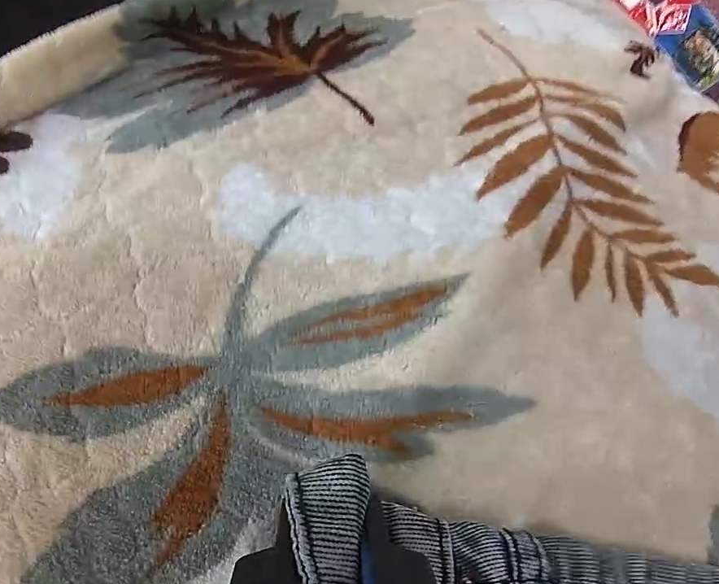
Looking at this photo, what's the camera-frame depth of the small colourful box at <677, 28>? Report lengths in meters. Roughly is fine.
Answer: 0.30 m
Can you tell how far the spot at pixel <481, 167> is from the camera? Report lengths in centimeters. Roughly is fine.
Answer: 20 cm
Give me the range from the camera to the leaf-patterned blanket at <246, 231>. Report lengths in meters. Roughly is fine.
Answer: 0.18 m
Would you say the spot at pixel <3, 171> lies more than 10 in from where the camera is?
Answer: no
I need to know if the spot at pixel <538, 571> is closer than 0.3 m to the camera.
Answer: yes
